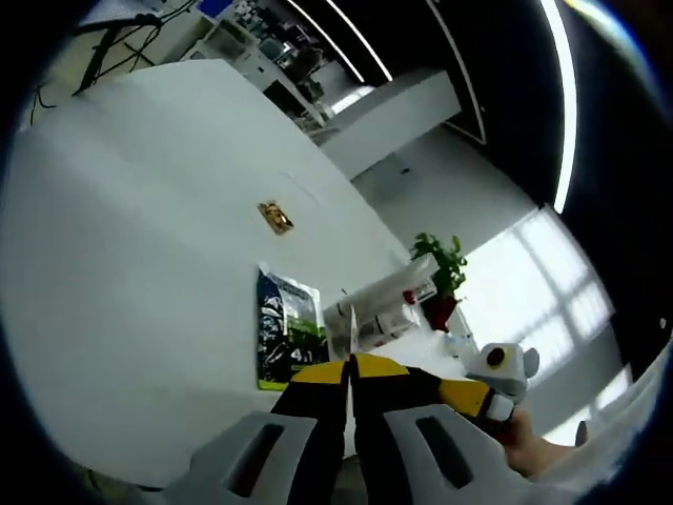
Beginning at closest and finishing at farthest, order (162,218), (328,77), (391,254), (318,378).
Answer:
(318,378)
(162,218)
(391,254)
(328,77)

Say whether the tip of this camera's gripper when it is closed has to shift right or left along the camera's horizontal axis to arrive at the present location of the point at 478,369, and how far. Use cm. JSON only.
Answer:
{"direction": "right", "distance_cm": 16.2}

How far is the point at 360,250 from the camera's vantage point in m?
0.691

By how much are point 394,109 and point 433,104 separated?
59.7 cm

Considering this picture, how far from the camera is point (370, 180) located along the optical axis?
3.681 m

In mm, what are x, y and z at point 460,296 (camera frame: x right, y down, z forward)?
(1377, 507, 2278)

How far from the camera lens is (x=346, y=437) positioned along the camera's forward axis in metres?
0.213

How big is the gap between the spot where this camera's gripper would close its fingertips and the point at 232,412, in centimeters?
12.5

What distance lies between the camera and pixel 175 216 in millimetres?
192

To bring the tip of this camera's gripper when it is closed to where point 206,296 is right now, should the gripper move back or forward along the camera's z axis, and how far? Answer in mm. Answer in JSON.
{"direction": "forward", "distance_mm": 62}

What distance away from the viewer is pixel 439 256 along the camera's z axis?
104.1 centimetres

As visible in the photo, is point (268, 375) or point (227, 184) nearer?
point (268, 375)

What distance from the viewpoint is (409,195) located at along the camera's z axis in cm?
316.3

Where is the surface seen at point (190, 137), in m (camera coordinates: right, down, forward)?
(-0.244, -0.187, 0.265)

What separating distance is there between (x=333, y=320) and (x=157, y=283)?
0.249m

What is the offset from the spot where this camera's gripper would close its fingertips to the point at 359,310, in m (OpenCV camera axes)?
(0.029, 0.035, 0.193)

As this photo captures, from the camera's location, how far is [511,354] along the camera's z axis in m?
0.175

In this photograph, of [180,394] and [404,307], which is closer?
[180,394]

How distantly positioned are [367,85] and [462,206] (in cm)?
457.8

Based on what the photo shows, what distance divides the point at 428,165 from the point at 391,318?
11.504 ft

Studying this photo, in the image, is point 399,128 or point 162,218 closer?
point 162,218

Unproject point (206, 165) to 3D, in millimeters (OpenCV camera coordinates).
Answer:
(-205, -132, 276)

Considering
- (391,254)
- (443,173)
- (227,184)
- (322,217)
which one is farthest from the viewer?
(443,173)

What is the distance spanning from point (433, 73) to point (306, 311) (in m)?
3.311

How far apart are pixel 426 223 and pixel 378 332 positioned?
2.855 metres

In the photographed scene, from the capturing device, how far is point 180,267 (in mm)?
174

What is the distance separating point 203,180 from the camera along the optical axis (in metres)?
0.258
